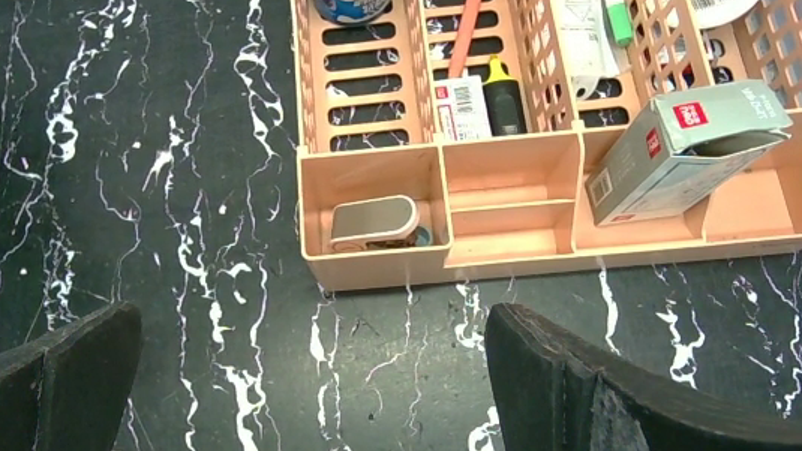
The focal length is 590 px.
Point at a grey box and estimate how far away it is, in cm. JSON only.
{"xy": [694, 137], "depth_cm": 27.2}
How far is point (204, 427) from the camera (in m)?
0.393
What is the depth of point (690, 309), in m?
0.389
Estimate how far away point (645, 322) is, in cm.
38.9
